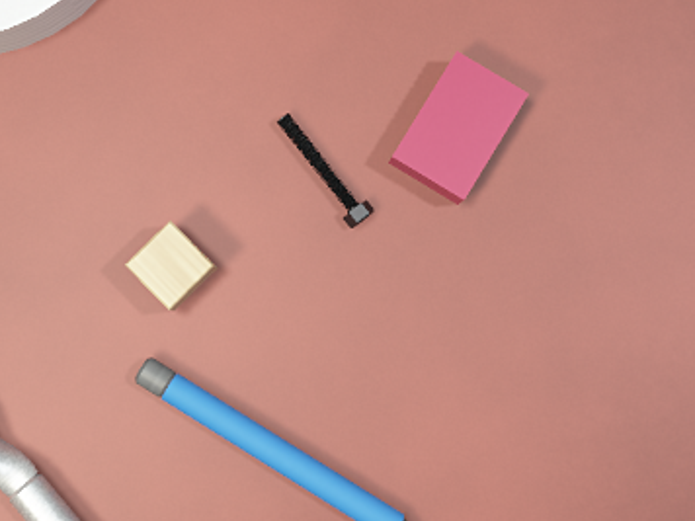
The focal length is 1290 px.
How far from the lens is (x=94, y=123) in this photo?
38.4 centimetres

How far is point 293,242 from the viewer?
38.4 centimetres

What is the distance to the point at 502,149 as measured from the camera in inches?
15.30

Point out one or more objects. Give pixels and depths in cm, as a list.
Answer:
- cube (170, 266): 36.4 cm
- pen (278, 453): 37.2 cm
- bolt (327, 172): 38.0 cm
- block (457, 127): 37.4 cm

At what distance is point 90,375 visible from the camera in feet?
1.246
